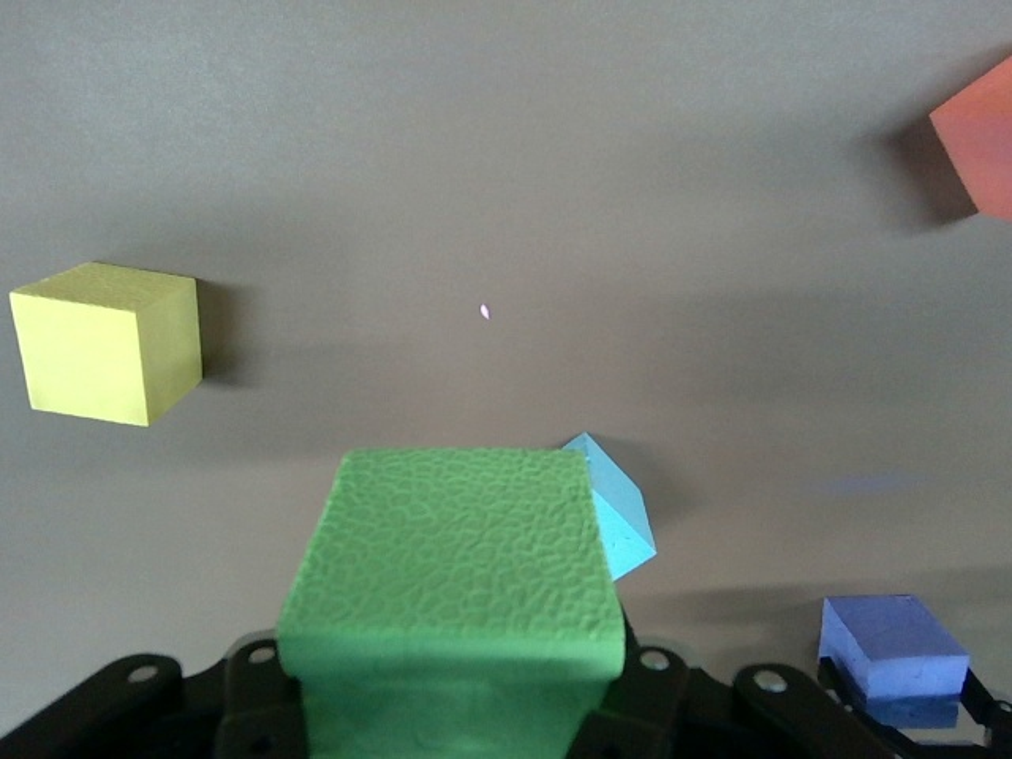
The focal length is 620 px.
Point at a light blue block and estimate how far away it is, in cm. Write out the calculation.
Pixel: (623, 522)
Endpoints: (589, 435), (638, 566)
Size in the image = √((638 - 589)² + (566 - 435)²) = 140 px
Real size ≈ 8.0 cm
Distance from the camera = focal length × real size / size in the image = 620 × 8.0 / 140 = 35.4 cm
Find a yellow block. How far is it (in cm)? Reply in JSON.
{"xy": [106, 332], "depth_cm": 29.2}
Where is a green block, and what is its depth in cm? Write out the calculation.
Pixel: (451, 625)
Endpoints: (285, 604), (619, 604)
Size in the image = 619 - 285 = 334 px
Real size ≈ 6.0 cm
Distance from the camera = focal length × real size / size in the image = 620 × 6.0 / 334 = 11.1 cm
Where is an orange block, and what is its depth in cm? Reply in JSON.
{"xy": [971, 122], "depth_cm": 27.0}
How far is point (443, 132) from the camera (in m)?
0.305
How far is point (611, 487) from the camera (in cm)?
34.5
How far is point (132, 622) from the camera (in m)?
0.453
